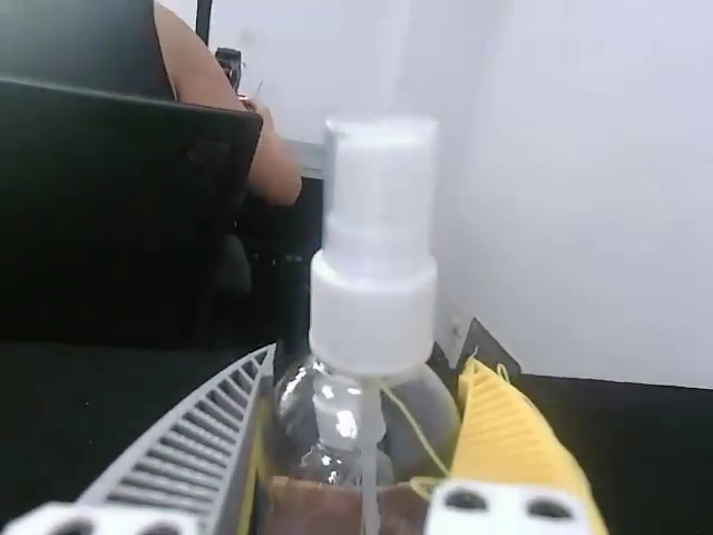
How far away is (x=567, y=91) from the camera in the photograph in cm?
110.6

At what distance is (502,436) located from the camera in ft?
0.318

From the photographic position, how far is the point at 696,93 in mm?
808

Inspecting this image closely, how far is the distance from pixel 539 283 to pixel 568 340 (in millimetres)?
155

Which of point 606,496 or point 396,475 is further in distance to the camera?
point 606,496

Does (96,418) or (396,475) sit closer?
(396,475)

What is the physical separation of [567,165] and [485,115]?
404 mm

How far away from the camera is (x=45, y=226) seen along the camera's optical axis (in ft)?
1.686

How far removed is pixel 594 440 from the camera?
0.395 meters

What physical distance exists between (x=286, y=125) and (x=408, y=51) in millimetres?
537

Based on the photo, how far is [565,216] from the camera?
1085 mm

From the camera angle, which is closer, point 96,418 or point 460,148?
point 96,418

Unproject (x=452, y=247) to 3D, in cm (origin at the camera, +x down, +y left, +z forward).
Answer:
(-4.1, -33.9, 156.5)

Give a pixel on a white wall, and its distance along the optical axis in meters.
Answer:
(602, 167), 0.992 meters

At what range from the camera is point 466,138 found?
59.76 inches

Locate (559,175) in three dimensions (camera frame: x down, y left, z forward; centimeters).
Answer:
(-18.7, -47.3, 111.1)

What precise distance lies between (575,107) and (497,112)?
30.7 centimetres

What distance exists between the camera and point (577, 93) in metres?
1.077
